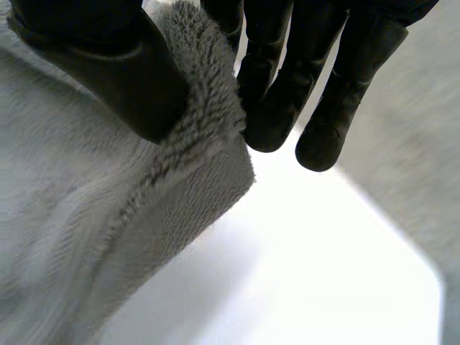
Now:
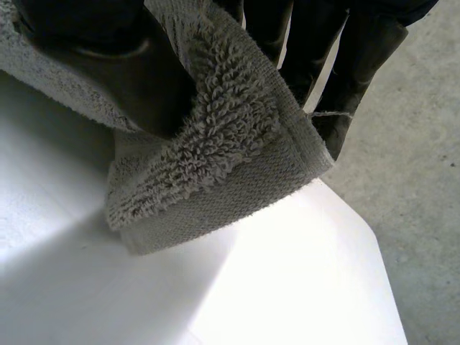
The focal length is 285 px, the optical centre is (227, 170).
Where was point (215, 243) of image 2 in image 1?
[227, 300]
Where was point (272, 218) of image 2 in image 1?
[297, 273]
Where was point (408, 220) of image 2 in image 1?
out of view
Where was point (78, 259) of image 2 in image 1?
[119, 313]
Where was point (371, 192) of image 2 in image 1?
[444, 239]
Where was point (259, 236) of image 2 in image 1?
[275, 293]
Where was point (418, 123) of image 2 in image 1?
out of view
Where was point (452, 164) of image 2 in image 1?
out of view
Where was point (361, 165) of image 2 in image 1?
[432, 209]
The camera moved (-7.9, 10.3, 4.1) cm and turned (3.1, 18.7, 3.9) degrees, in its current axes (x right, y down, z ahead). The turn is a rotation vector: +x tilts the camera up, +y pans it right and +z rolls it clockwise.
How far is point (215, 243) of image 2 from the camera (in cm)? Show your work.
In image 1: (227, 300)
Lens distortion: small
Without the rotation = (227, 300) rotated by (-3.1, -18.7, -3.9) degrees = (140, 329)
Shift in y = 329 - 243 = 86 px
Pixels from centre = 329 - 170 = 159 px
Depth = (focal length · move down - pixels from centre · move ahead) / shift = (285 · 10.3 - 159 · 4.1) / 86 = (2935.5 - 651.9) / 86 = 2283.6 / 86 = 26.6 cm
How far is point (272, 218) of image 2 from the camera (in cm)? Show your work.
In image 1: (297, 273)
Lens distortion: small
Without the rotation = (297, 273) rotated by (-3.1, -18.7, -3.9) degrees = (210, 286)
Shift in y = 286 - 218 = 68 px
Pixels from centre = 286 - 170 = 116 px
Depth = (focal length · move down - pixels from centre · move ahead) / shift = (285 · 10.3 - 116 · 4.1) / 68 = (2935.5 - 475.6) / 68 = 2459.9 / 68 = 36.2 cm
